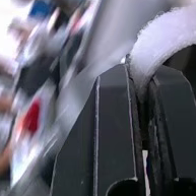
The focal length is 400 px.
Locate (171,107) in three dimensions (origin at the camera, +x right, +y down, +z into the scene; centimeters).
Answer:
(1.4, 0.2, 7.4)

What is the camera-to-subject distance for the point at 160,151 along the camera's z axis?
7.0 centimetres

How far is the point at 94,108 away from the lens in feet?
0.255

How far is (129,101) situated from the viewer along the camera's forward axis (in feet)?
0.252

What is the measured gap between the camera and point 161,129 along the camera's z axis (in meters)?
0.071

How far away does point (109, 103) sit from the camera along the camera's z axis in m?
0.076

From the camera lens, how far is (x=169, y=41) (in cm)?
8.9

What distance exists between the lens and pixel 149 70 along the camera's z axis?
3.45 inches

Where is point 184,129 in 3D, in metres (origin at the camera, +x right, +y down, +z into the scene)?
(0.015, 0.005, 0.070)

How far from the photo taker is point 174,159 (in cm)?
6.5

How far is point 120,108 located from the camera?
75 millimetres

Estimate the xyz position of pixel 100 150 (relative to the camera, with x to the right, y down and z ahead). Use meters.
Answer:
(0.000, 0.008, 0.066)
